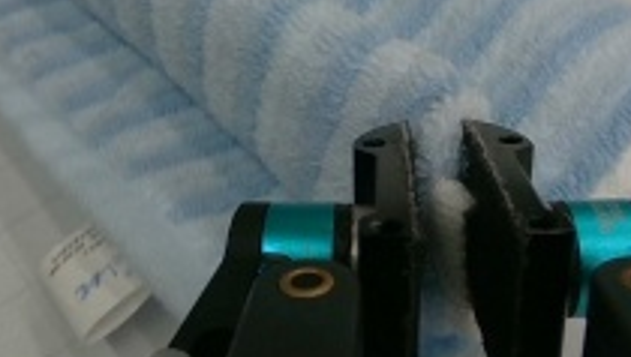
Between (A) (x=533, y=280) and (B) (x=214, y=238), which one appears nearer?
(A) (x=533, y=280)

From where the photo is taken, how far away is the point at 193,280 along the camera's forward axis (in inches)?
4.95

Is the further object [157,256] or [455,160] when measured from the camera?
[157,256]

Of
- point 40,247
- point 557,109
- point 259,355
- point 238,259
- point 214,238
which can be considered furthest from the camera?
point 40,247

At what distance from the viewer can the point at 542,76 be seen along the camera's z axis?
10.2cm

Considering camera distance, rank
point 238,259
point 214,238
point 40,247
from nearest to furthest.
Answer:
1. point 238,259
2. point 214,238
3. point 40,247

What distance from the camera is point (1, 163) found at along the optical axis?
176mm

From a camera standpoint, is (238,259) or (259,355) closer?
(259,355)

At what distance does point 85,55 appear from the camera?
7.42 inches

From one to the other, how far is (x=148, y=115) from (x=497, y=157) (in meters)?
0.109

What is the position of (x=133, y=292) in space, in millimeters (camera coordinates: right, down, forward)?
(-35, 22, 132)

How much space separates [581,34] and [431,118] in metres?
0.031

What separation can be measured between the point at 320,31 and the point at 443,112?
1.10 inches

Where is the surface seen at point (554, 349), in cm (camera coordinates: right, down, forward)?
(2.8, 2.0, 7.6)

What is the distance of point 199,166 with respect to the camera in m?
0.151

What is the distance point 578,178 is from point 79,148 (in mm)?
122

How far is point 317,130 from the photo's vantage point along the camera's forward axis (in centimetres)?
11.4

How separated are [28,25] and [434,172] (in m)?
0.153

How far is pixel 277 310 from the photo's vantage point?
0.063 meters

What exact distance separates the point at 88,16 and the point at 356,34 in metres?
0.117

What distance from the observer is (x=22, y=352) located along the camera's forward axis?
0.142 m

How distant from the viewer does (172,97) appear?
0.173m

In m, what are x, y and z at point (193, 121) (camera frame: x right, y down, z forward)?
(-0.030, -0.014, 0.165)
